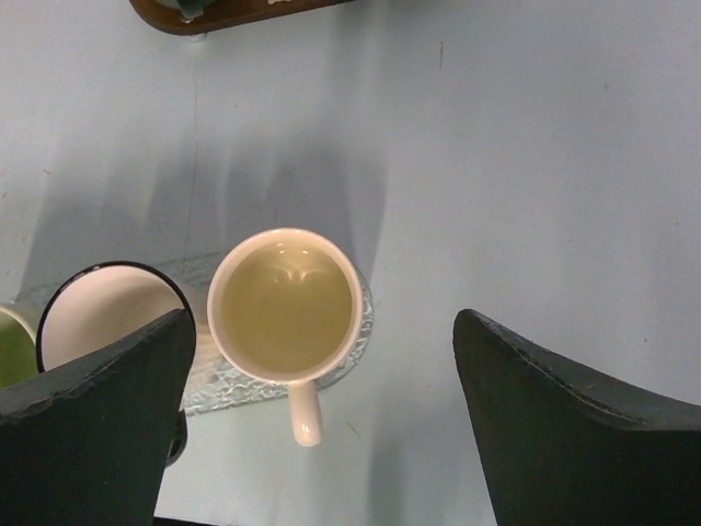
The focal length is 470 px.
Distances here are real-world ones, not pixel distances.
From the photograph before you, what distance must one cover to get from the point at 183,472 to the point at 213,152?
0.243 m

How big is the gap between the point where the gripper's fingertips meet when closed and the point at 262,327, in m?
0.199

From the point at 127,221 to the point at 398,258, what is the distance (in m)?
0.212

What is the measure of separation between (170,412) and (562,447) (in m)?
0.096

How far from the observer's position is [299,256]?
1.051ft

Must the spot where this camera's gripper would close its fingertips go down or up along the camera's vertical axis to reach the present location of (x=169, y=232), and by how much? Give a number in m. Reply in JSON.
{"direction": "up", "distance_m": 0.041}

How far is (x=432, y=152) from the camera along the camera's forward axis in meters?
0.379

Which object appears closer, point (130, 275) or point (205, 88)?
point (130, 275)

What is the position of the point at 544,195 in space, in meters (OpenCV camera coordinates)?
(0.152, -0.053, 0.379)

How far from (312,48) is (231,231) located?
16.6 cm

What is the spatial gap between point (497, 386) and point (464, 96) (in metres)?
0.324

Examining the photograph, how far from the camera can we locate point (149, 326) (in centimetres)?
12.3

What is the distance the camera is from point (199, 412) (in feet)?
1.112

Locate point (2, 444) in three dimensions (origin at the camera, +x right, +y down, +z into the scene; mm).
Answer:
(-46, 24, 59)

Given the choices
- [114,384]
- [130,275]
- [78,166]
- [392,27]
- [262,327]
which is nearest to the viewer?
[114,384]

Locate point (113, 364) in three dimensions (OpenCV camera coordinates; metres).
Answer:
(-0.049, 0.021, 0.095)

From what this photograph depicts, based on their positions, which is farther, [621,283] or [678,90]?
[678,90]

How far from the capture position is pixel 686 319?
37.1cm

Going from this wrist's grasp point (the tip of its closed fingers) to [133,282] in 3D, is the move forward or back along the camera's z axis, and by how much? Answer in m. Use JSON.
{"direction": "forward", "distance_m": 0.125}

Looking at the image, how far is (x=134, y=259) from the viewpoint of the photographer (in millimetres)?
353

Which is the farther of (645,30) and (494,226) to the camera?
(645,30)

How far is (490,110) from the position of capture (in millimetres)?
387

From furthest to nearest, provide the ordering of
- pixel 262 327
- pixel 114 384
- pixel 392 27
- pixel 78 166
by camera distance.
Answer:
pixel 392 27 > pixel 78 166 > pixel 262 327 > pixel 114 384

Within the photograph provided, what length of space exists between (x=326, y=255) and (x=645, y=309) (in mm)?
258

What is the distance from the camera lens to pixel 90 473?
0.082 metres

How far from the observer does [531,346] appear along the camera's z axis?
11.3 centimetres

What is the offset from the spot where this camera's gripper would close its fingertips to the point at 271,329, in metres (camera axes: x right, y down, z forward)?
(-0.049, 0.031, 0.191)
